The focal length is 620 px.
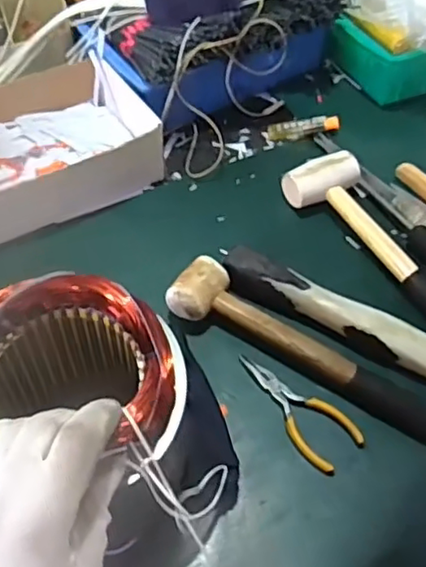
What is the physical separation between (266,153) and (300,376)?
32.2 cm

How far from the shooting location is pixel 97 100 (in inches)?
31.29

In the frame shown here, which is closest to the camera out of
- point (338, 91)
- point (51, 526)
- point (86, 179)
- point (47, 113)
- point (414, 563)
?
point (51, 526)

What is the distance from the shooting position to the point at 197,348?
1.932 feet

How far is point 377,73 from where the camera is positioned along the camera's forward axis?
2.633 feet

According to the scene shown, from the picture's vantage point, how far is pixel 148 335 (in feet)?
1.274

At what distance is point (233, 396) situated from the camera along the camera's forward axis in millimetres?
565

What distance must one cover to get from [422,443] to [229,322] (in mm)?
191

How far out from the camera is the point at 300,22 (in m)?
0.765

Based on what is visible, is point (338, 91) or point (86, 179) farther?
point (338, 91)

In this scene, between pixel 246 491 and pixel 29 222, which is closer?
pixel 246 491

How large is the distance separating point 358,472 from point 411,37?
0.532m

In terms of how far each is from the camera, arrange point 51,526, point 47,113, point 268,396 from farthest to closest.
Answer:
point 47,113 → point 268,396 → point 51,526

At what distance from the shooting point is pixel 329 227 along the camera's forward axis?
2.269ft

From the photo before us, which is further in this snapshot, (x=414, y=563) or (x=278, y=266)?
(x=278, y=266)

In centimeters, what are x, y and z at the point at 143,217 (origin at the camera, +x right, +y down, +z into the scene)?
(-8.2, -7.8, 71.2)

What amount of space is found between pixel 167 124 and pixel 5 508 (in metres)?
0.586

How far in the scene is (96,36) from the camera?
2.477 feet

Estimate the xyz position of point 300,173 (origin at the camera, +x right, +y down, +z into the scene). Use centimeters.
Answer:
(9.5, -12.1, 67.4)

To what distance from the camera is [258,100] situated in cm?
84.6

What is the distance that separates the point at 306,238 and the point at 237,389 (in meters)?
0.210

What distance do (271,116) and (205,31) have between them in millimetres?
154

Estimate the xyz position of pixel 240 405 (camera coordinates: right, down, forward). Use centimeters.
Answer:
(2.3, 10.8, 55.9)
